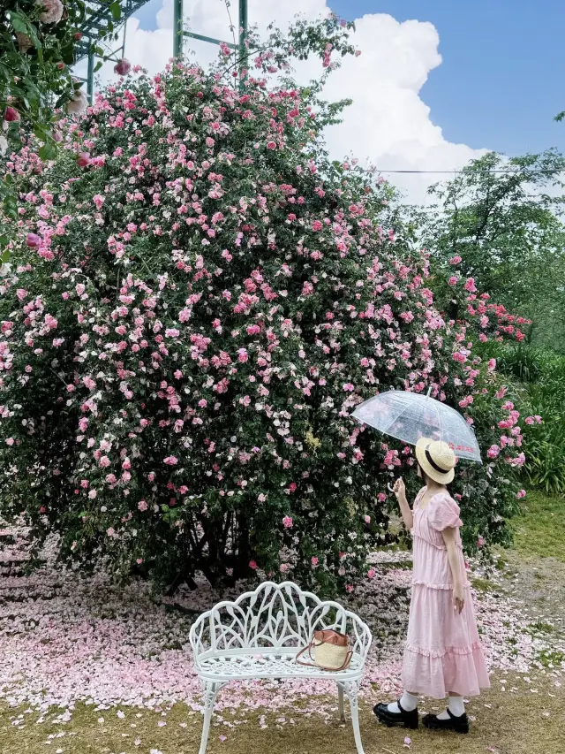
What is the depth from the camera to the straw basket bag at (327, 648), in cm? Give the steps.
Edge pixels: (296, 655), (351, 654)
Real span across the line of sight: about 27.2 cm
Apparent span = sqrt((351 - 296)^2 + (655 - 654)^2) = 55 px
Focal length: about 710 px
Depth = focal length * real span / apparent span = 710 * 27.2 / 55 = 351.1 cm
